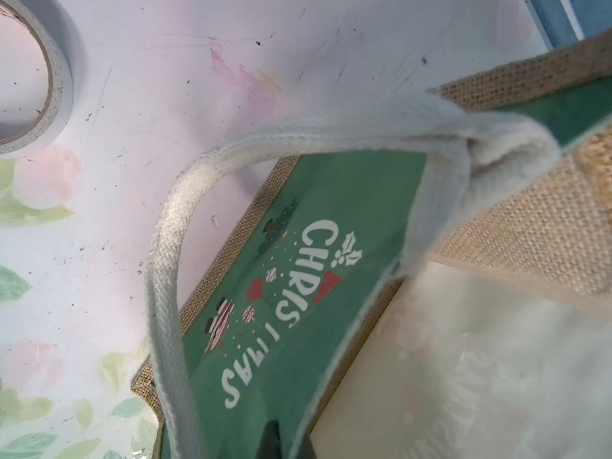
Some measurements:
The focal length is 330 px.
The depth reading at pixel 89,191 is 23.0 cm.
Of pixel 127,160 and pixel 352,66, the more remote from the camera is pixel 352,66.
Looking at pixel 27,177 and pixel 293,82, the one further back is pixel 293,82.
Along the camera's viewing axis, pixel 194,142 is 25.1 cm out.
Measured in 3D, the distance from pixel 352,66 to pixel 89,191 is 22.9 cm.
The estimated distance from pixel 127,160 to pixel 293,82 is 14.1 cm.
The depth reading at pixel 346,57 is 28.5 cm.
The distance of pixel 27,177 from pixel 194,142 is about 11.3 cm.
